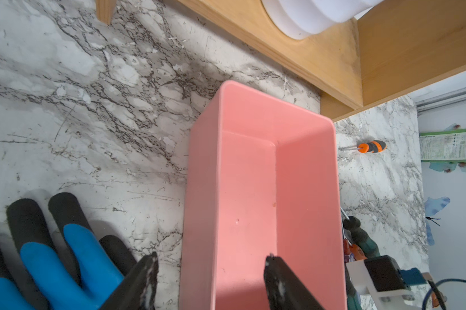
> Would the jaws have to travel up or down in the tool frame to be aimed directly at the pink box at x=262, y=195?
Down.
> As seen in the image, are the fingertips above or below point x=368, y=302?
Above.
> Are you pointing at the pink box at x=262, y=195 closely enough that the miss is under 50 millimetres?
No.
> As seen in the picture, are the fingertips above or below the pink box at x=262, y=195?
Below.
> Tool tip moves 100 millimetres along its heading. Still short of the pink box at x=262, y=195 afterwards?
Yes.
